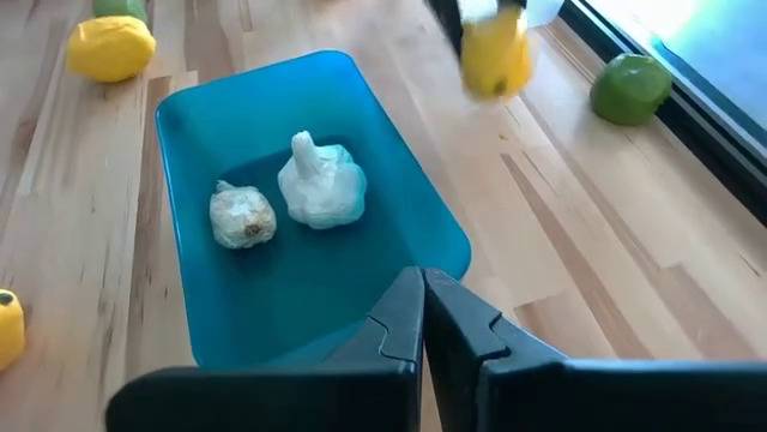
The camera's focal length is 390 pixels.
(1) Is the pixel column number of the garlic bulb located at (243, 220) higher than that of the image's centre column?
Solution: no
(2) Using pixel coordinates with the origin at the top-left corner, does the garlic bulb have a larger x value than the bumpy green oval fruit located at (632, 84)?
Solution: no
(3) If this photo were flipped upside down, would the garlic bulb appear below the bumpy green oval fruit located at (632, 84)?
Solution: no
